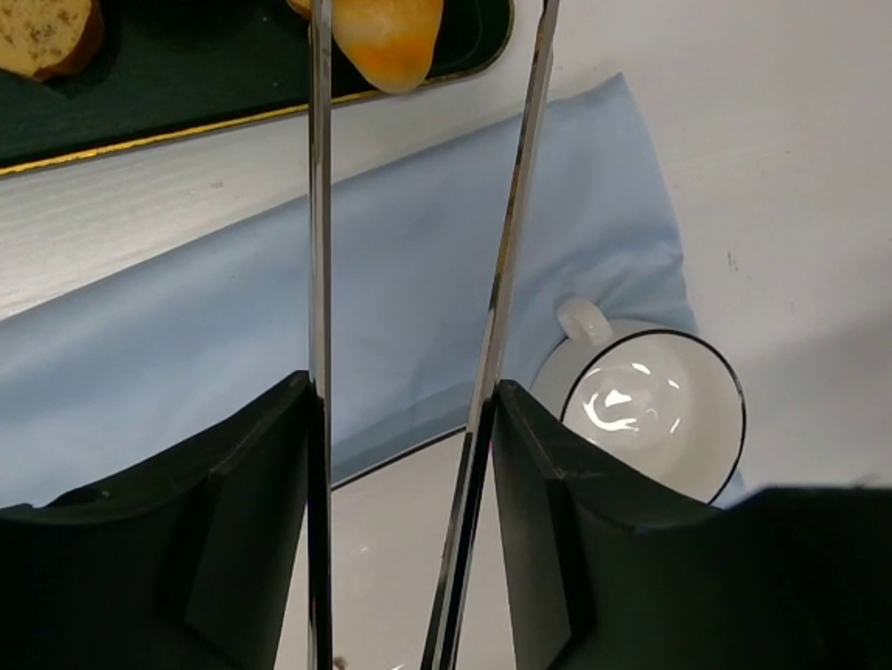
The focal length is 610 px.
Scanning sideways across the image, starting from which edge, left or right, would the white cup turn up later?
Left

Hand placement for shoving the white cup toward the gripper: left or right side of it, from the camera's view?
Right

